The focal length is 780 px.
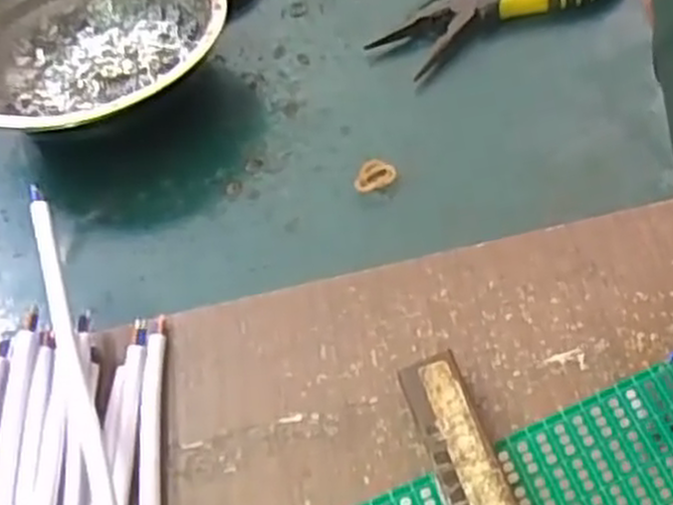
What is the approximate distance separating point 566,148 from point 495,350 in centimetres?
11.3

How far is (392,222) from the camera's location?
0.353 metres

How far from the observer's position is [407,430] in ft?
0.925

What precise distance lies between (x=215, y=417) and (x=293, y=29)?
22.5cm

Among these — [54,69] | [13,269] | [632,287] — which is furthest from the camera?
[54,69]

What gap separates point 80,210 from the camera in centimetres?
38.1

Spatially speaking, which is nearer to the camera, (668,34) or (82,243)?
(668,34)

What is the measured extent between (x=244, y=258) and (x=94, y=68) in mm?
133

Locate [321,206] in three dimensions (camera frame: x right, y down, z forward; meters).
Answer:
(-0.005, -0.021, 0.359)

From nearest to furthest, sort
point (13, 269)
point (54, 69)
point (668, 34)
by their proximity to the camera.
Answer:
point (668, 34)
point (13, 269)
point (54, 69)

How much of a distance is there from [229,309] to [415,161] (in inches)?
4.14

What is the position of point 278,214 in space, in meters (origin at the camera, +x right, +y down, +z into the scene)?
(-0.023, -0.018, 0.361)

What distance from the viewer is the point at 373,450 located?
28.1 centimetres

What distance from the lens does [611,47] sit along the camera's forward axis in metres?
0.387

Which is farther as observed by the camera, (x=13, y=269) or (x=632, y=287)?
(x=13, y=269)

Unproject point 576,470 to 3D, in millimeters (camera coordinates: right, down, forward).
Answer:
(81, 73, 258)

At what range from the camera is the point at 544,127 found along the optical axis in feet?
1.177

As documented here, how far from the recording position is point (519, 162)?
35.0cm

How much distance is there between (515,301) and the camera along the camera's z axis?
303 millimetres

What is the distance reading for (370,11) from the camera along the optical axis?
0.431 metres

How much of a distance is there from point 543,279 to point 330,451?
10.2cm

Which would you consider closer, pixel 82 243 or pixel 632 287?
pixel 632 287

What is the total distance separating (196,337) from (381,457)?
0.288 feet
